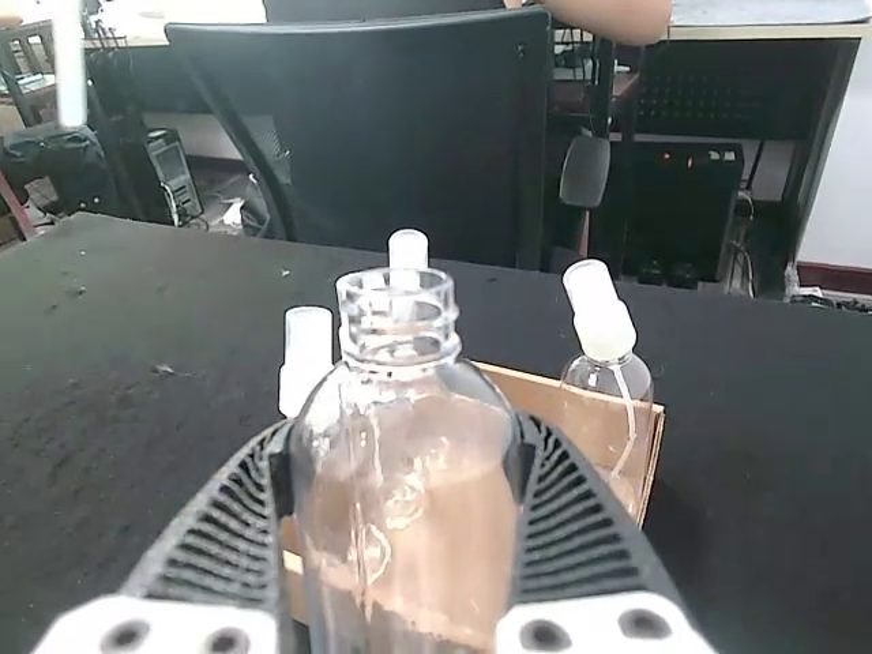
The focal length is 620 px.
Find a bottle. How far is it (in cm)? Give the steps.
Location: (406, 473)
Opposite edges: (292, 461), (518, 459)
Apparent size = sqrt((518 - 292)^2 + (461 - 459)^2) = 226 px
Actual size: about 4.2 cm
Depth = focal length * actual size / apparent size = 620 * 4.2 / 226 = 11.5 cm
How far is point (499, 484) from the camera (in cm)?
11.4
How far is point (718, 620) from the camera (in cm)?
27.2
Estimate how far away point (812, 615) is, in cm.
26.9
